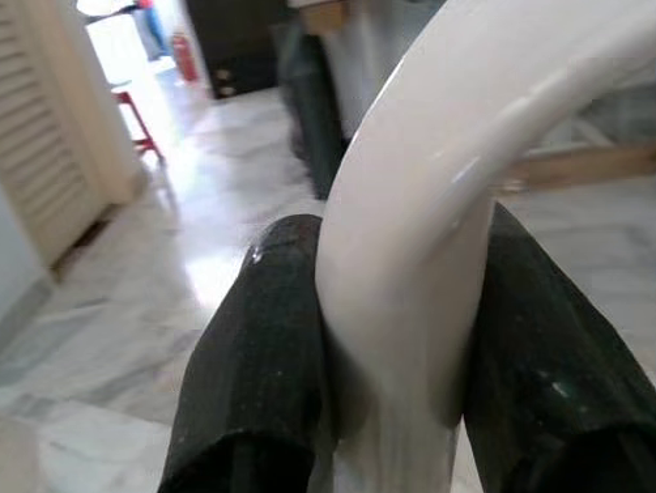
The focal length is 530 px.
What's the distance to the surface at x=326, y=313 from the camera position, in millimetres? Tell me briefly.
Looking through the camera, the surface at x=326, y=313 is about 65 mm away.
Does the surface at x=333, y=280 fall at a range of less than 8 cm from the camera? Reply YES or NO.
YES
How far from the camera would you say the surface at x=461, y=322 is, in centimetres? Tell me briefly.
The distance between the lens and the surface at x=461, y=322 is 6.4 cm.
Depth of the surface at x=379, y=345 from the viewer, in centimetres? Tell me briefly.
Seen from the camera, the surface at x=379, y=345 lies at a depth of 6.2 cm.
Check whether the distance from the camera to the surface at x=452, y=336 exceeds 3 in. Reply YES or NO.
NO
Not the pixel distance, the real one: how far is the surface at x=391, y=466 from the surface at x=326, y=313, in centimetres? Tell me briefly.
The straight-line distance between the surface at x=391, y=466 and the surface at x=326, y=313 is 3.0 cm.
